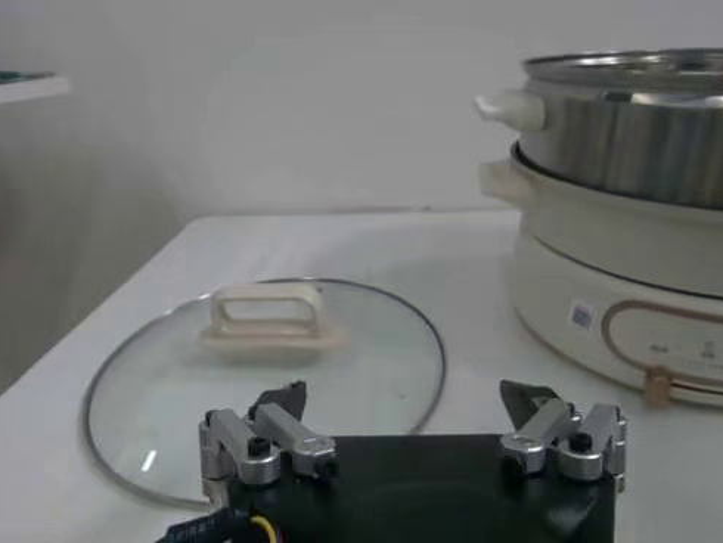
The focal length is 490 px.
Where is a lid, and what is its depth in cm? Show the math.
Position in the image: (326, 332)
Edge pixels: (87, 440), (429, 322)
Size in pixels = sqrt((429 - 87)^2 + (440 - 322)^2) = 362 px
Physical size: about 28.3 cm
Distance from the camera = focal length * physical size / size in pixels = 490 * 28.3 / 362 = 38.3 cm
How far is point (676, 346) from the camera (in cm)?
31.2
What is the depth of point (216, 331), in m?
0.398
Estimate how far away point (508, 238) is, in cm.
63.0
